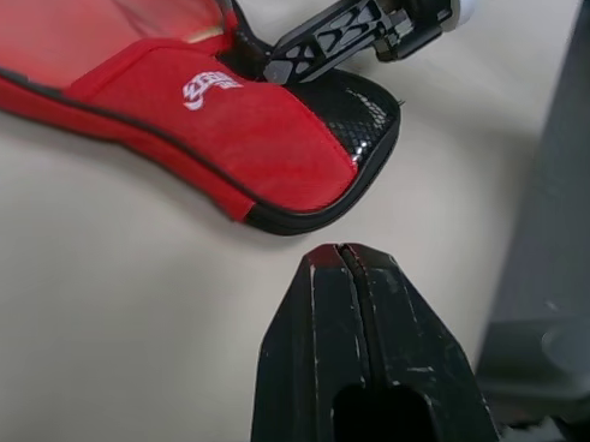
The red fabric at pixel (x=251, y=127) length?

Approx. 125 millimetres

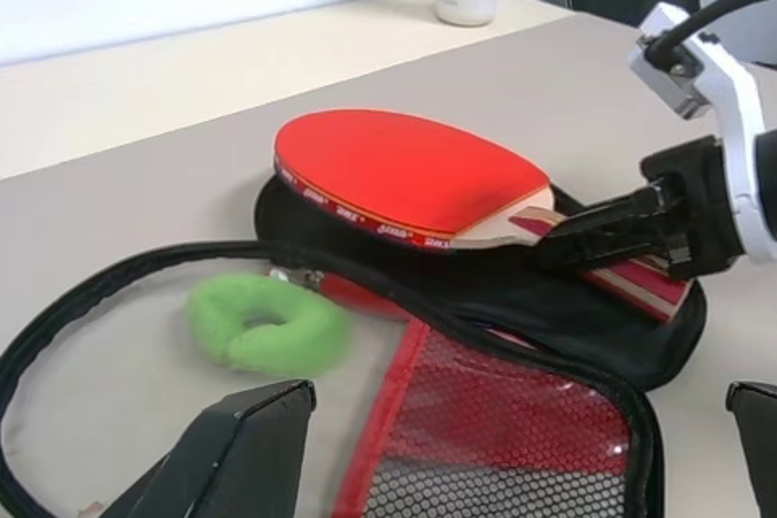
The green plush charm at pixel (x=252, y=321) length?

Approx. 74 millimetres

